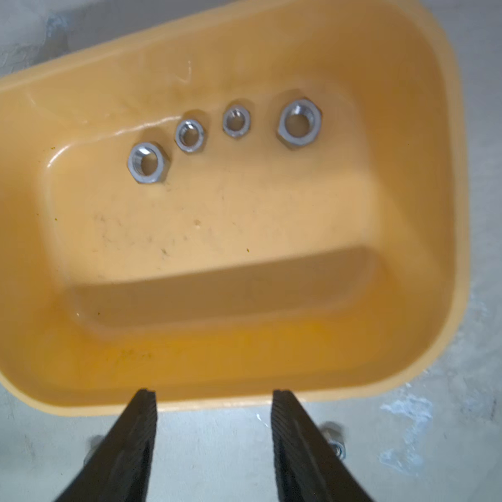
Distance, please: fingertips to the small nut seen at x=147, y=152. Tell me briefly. Right now, the small nut seen at x=147, y=152 is 15.0 cm from the gripper tips.
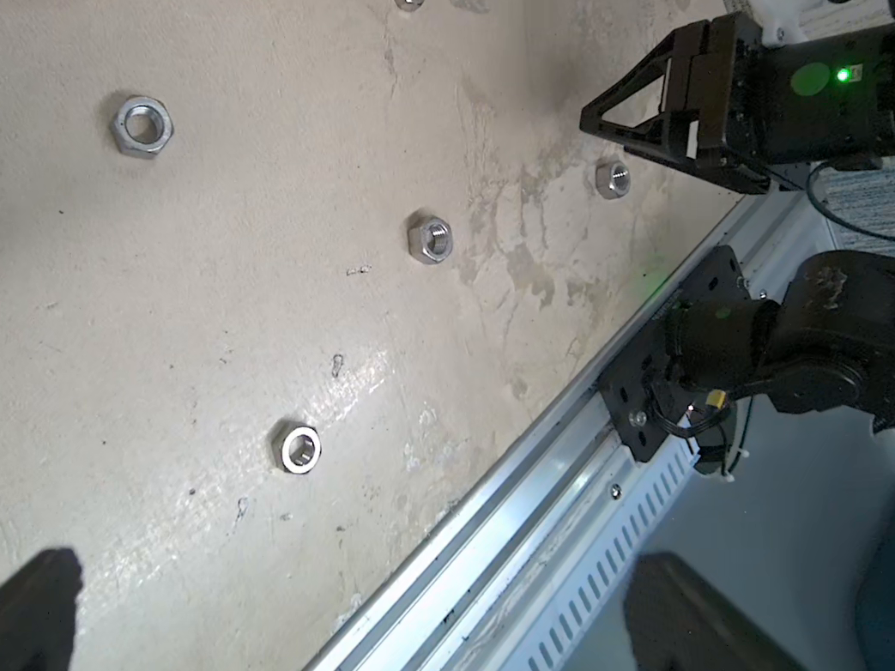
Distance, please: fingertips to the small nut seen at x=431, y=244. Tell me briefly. Right now, the small nut seen at x=431, y=244 is 25.3 cm from the gripper tips.
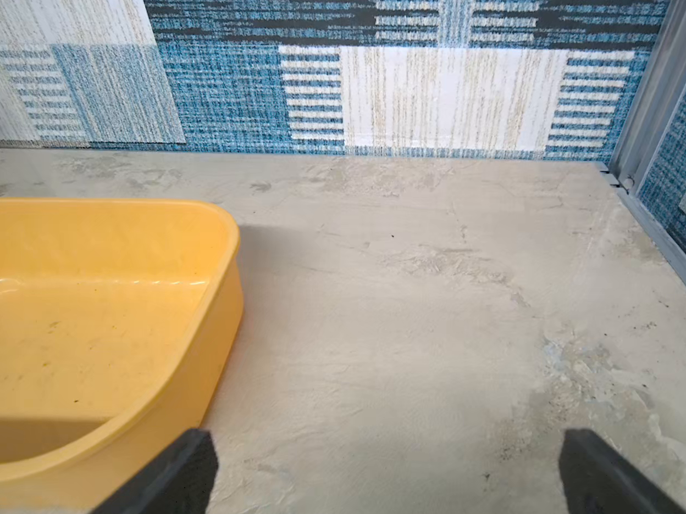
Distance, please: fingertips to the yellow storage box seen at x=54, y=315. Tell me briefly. Right now, the yellow storage box seen at x=54, y=315 is 28.8 cm from the gripper tips.
